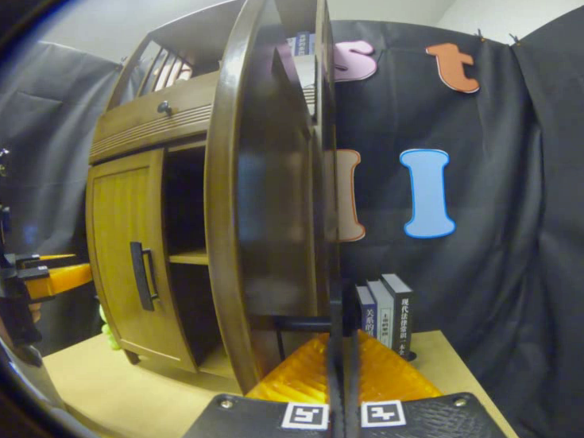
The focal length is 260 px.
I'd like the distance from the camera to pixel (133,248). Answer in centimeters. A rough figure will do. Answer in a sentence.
Along the camera's viewing axis, pixel (133,248) is 41 cm out.

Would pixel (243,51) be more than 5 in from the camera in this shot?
no

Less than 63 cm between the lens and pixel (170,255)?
yes

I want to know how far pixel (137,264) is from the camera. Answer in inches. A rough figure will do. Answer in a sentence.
From the viewpoint of this photo, pixel (137,264) is 16 in away.

